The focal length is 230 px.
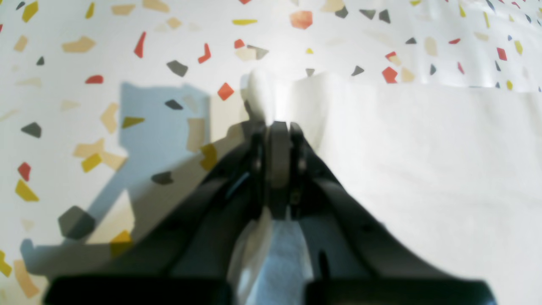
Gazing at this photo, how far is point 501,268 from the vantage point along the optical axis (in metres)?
0.15

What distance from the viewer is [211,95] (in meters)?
0.14

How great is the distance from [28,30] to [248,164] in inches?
5.85

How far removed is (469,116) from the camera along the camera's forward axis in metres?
0.17

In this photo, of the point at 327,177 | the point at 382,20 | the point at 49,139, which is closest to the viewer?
the point at 327,177

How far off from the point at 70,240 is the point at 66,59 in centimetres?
9.7

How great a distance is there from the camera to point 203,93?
139 mm

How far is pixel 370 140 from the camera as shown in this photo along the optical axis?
0.471 ft

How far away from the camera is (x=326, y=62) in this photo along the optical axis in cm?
16.2

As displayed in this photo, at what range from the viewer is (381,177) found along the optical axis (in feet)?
0.46

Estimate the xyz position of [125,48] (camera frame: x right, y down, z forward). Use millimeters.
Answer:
(-87, -63, 133)

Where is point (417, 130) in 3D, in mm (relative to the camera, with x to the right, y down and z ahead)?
(95, -16, 153)

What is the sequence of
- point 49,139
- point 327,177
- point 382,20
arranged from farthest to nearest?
1. point 382,20
2. point 49,139
3. point 327,177

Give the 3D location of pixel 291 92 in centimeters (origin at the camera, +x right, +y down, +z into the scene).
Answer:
(1.0, -3.9, 14.3)

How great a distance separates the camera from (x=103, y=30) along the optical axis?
132mm

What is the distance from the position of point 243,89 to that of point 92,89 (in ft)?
0.27

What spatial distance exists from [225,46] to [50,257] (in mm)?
147

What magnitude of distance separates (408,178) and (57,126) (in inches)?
7.91

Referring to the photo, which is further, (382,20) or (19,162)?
(382,20)

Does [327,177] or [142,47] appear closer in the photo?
[327,177]

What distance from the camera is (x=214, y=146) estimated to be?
5.30 inches

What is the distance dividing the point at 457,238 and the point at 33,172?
9.62 inches

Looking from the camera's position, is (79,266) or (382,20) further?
(382,20)
